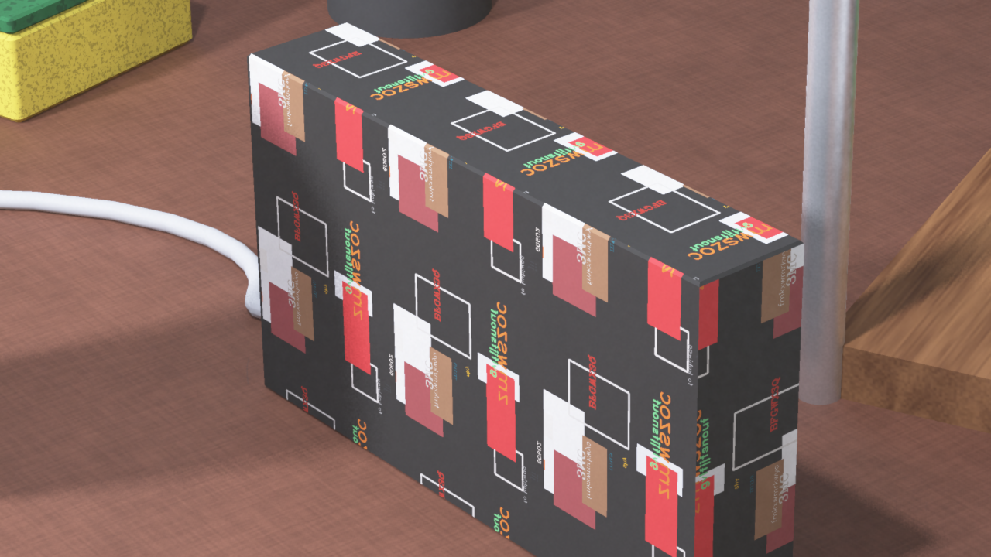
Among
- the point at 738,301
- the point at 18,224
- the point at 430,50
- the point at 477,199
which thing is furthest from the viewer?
the point at 430,50

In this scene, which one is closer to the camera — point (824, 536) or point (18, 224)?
point (824, 536)

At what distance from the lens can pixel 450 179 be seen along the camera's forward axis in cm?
78.6

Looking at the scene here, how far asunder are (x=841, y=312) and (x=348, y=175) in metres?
0.147

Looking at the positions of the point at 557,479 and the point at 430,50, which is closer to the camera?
the point at 557,479

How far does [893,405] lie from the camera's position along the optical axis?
874 mm

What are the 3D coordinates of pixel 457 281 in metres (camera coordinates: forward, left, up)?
(0.798, 0.010, -0.001)

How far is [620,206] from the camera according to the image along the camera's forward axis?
2.484 ft

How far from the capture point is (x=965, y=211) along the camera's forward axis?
3.107 ft

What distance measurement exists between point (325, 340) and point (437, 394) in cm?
4.9

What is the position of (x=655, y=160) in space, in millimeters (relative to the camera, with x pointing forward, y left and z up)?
(1021, -52, 39)

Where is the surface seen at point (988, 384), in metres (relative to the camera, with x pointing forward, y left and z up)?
(0.857, -0.135, -0.029)

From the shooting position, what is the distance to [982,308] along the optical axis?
2.927 feet

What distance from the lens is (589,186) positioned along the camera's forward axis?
76.7cm

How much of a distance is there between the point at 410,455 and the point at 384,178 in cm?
8.0

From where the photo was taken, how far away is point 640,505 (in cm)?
76.6

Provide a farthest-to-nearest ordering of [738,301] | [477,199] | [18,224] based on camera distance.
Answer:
[18,224], [477,199], [738,301]

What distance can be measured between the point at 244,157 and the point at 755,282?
0.329m

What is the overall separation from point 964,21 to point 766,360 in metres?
0.404

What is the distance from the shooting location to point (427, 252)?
80.4cm

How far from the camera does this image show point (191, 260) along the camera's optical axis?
0.962 metres

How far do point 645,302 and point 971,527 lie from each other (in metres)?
0.135

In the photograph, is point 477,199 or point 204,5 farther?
point 204,5
